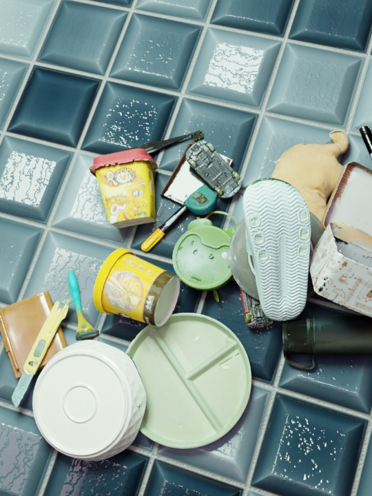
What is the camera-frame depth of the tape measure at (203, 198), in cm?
115.5
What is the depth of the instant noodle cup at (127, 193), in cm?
116.6
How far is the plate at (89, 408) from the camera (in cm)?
107.2
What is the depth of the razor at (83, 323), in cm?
115.4
